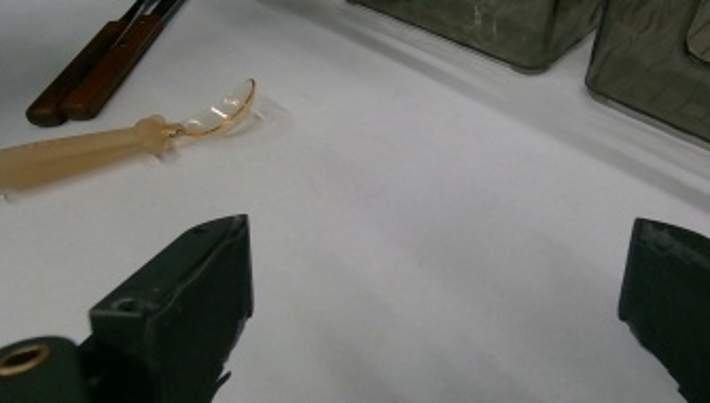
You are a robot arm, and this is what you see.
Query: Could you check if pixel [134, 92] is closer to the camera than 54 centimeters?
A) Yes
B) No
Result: A) Yes
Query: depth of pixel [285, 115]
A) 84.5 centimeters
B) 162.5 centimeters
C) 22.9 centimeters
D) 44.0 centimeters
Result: C) 22.9 centimeters
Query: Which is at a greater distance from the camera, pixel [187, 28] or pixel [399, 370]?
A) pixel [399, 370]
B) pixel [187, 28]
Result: B) pixel [187, 28]
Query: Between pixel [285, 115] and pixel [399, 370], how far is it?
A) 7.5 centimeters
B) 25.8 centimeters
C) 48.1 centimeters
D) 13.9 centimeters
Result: D) 13.9 centimeters
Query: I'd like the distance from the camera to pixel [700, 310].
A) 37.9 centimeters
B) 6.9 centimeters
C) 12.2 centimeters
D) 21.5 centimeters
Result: B) 6.9 centimeters
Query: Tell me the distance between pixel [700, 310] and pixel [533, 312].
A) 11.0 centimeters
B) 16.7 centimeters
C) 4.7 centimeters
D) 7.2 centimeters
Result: D) 7.2 centimeters
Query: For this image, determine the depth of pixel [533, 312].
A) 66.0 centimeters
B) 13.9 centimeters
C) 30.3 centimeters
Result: B) 13.9 centimeters
